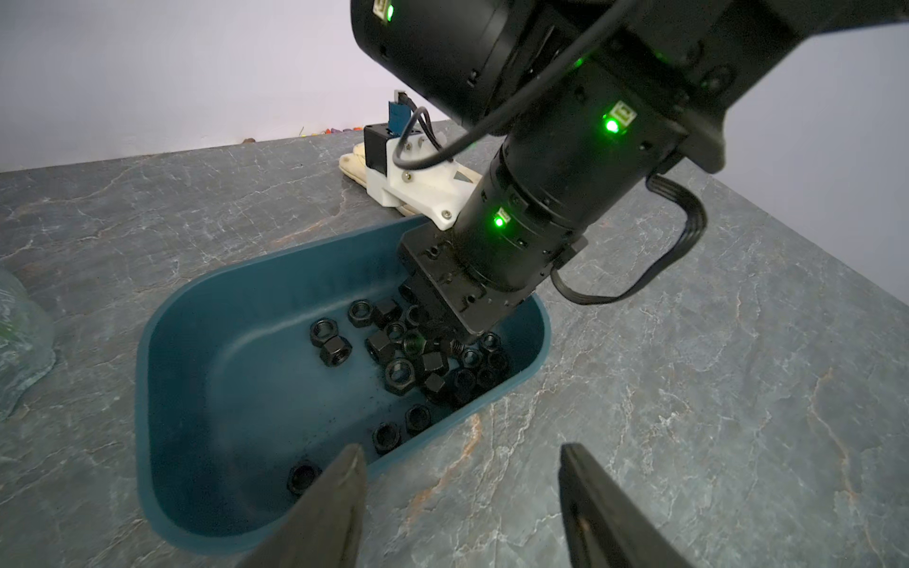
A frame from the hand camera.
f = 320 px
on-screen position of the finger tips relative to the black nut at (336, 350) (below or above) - below
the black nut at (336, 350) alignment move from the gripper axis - left: 9cm / down: 7cm
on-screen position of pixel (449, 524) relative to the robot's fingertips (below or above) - below
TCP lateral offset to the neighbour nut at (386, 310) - left: 6cm
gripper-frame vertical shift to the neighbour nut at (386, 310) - down: 6cm
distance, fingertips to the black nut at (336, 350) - 17cm
